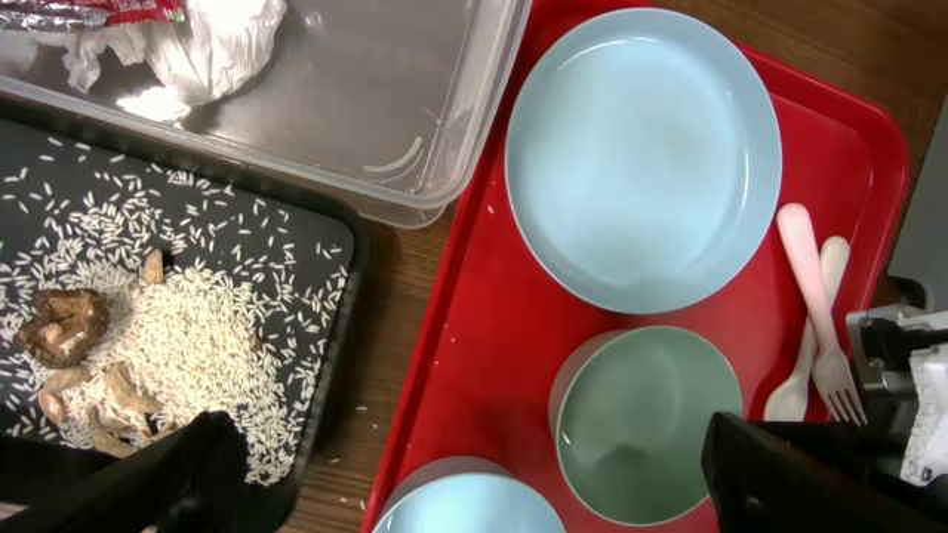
Q: Which one's closer to my fingers, the black tray at (40, 467) or the fork at (834, 382)?
A: Comparing distances from the fingertips to the black tray at (40, 467) and to the fork at (834, 382), the shorter one belongs to the black tray.
Q: Project the fingertip-to-bowl at (643, 162) vector onto the approach axis: how long is it (cm)?
A: Looking down the gripper's axis, the fingertips are behind the bowl at (643, 162) by 24.0 cm.
Q: Lateral offset, tool tip to the bowl at (643, 162) (cm)?
A: Relative to the jaws, the side-to-side position of the bowl at (643, 162) is 10.9 cm right.
